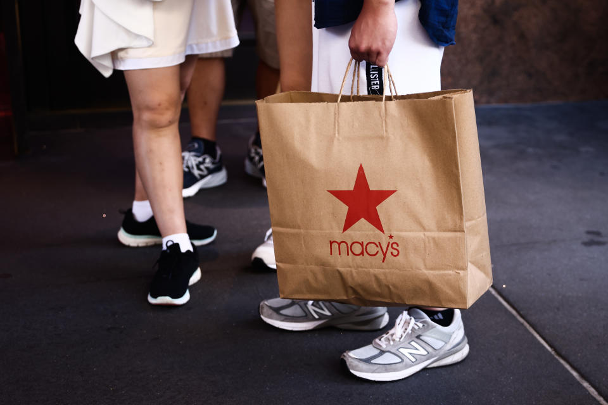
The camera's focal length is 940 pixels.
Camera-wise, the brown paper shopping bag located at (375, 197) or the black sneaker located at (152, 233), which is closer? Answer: The brown paper shopping bag is closer.
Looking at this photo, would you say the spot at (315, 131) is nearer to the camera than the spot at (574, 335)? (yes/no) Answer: Yes.
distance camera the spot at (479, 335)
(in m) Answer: About 2.12 m from the camera.
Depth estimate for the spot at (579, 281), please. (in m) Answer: Its depth is about 2.35 m.
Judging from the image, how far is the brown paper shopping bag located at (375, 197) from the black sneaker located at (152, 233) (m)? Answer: Somewhere around 1.02 m.
